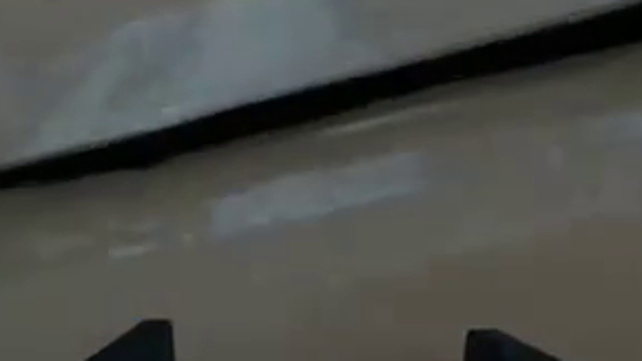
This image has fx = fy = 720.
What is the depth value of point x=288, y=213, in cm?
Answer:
Approx. 13.0 centimeters.
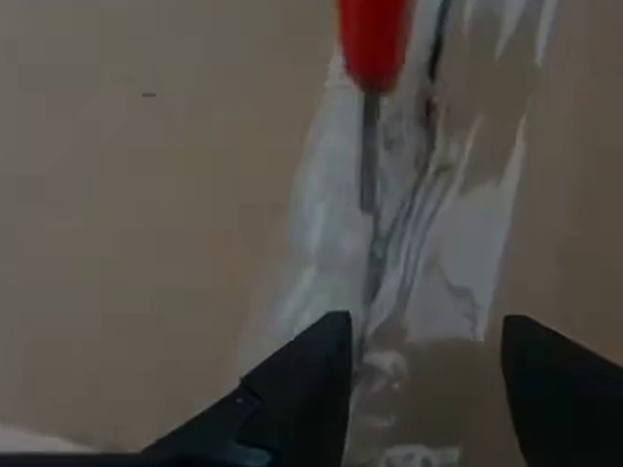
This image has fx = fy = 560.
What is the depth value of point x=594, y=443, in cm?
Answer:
Approx. 6.7 centimeters.
